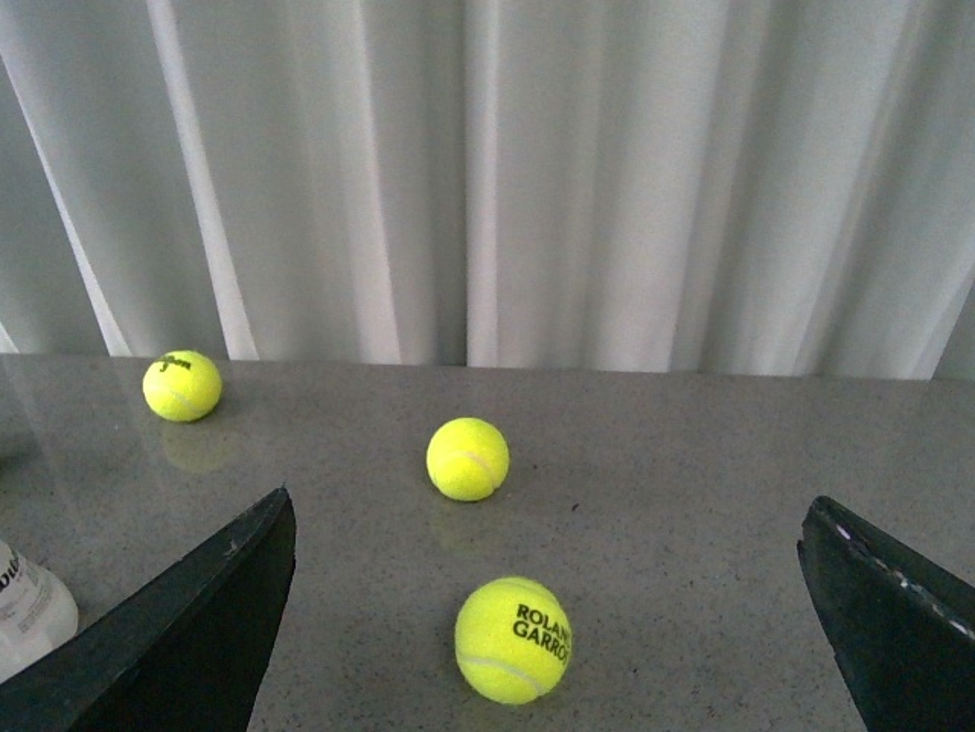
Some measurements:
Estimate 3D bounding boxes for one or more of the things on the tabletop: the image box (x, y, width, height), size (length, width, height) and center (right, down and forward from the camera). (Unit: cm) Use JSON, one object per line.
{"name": "yellow tennis ball", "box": [456, 576, 117, 129], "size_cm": [6.2, 4.6, 6.9], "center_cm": [1.5, 16.5, 34.3]}

